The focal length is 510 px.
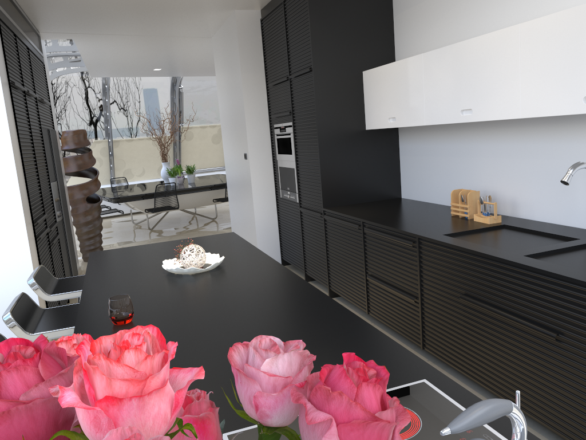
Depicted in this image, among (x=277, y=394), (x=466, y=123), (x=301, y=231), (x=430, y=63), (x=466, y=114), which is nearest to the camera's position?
(x=277, y=394)

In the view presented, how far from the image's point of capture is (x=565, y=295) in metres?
2.17

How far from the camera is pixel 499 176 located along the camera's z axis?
358 cm

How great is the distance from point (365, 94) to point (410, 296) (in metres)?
2.02

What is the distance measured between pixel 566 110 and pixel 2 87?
3586mm

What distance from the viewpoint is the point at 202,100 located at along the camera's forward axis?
12.4 m

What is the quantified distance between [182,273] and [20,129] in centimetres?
224

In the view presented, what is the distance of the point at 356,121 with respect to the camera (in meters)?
4.59

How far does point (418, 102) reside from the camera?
12.5ft

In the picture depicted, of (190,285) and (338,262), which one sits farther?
(338,262)

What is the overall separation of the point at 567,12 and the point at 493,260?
50.4 inches

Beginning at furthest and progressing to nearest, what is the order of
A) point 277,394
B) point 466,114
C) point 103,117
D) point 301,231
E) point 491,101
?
point 103,117 → point 301,231 → point 466,114 → point 491,101 → point 277,394

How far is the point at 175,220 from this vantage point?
10.3 m

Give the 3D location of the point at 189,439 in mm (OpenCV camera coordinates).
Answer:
(-75, 158, 367)

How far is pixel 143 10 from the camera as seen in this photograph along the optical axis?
5.18m

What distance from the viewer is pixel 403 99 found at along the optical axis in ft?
13.1

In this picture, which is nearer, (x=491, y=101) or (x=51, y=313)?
(x=51, y=313)

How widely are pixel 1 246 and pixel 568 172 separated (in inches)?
146

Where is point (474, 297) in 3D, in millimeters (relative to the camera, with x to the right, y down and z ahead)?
(983, 418, 2755)

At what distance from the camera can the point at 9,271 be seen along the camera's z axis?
3729 mm

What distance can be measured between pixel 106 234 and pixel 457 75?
7621 mm

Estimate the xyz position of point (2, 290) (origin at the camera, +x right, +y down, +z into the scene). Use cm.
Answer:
(-213, 52, 373)
